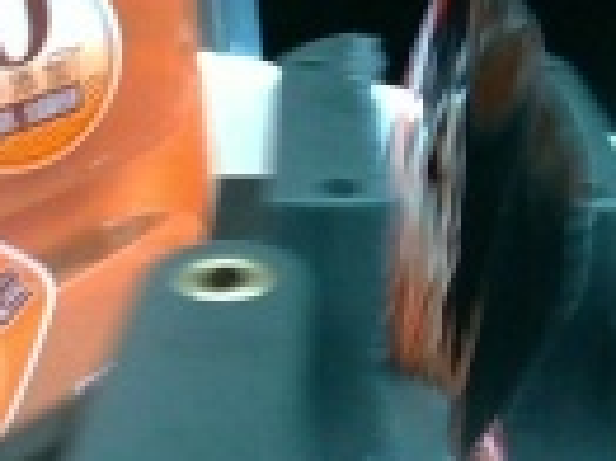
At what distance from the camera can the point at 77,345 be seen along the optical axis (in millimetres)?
186

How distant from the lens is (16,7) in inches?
6.14

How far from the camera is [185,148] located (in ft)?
0.632

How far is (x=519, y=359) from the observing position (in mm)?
89

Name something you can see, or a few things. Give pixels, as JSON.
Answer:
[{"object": "small red-and-black packet", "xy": [491, 190]}]

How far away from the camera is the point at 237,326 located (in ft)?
0.234

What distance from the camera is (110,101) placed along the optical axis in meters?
0.174

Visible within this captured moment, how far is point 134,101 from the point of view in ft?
0.583

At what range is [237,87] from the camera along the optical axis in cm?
20.5
